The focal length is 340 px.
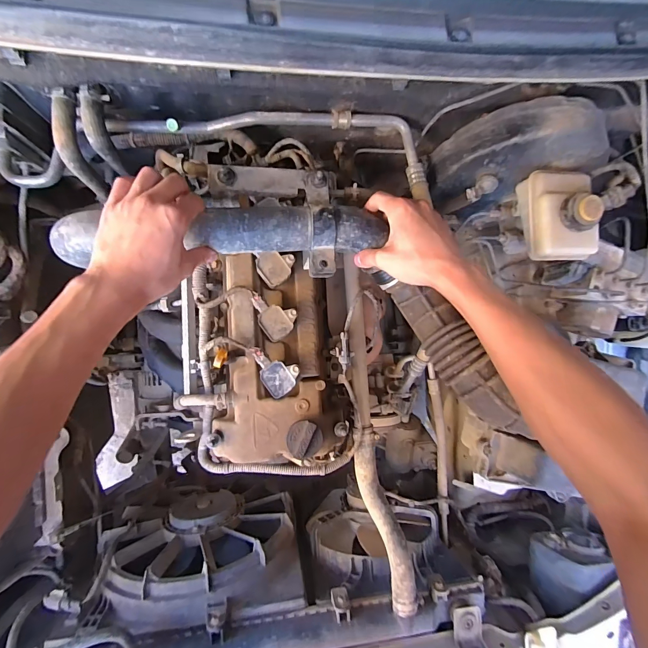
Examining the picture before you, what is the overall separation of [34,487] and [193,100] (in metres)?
0.63

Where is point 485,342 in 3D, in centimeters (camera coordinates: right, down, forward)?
(16.5, 1.9, 35.2)

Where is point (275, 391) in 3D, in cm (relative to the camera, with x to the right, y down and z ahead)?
(-6.9, 9.6, 49.3)

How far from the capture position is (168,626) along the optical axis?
476mm

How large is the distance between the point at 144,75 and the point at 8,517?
18.00 inches

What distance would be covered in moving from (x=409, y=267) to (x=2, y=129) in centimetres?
55.6

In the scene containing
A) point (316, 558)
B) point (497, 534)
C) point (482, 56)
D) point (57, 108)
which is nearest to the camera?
point (482, 56)

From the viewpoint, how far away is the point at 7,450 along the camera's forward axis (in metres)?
0.23

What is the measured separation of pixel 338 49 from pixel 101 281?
29.0cm

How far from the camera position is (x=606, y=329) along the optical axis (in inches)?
20.53

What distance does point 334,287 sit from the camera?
640 millimetres

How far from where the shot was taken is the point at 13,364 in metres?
0.25

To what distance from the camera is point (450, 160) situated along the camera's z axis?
50.7 centimetres

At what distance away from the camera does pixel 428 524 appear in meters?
0.66

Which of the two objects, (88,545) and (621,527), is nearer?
(621,527)

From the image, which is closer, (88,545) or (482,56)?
(482,56)

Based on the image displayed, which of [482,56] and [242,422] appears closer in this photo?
[482,56]

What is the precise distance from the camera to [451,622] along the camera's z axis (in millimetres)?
524

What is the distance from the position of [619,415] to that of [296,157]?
0.50 meters

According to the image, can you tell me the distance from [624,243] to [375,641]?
66.5 cm

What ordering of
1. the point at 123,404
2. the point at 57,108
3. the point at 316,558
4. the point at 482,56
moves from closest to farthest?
the point at 482,56
the point at 57,108
the point at 316,558
the point at 123,404

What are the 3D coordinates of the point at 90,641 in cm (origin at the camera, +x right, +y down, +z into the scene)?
(-28.1, 38.3, 41.6)

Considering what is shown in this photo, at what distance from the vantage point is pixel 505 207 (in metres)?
0.54
